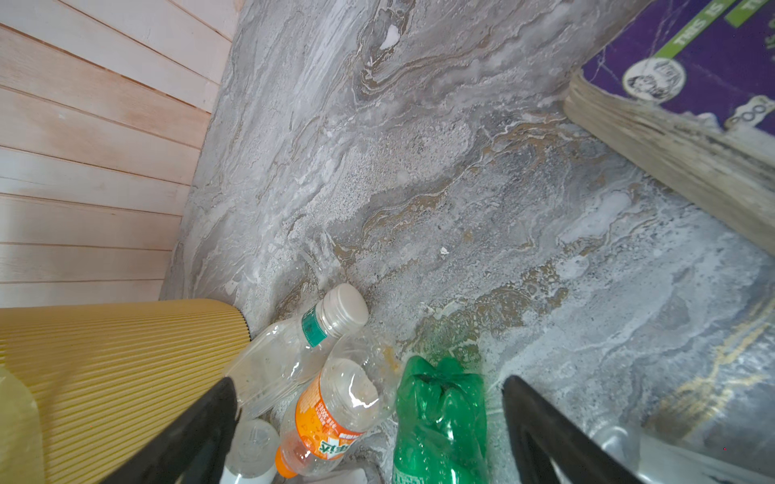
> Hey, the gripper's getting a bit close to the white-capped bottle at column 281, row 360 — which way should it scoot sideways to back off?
Right.
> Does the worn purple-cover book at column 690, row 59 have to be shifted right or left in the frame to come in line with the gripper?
Left.
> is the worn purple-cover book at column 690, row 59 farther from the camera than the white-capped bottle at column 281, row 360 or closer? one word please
Closer.
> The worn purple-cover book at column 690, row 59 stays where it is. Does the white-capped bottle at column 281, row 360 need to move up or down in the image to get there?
Up.
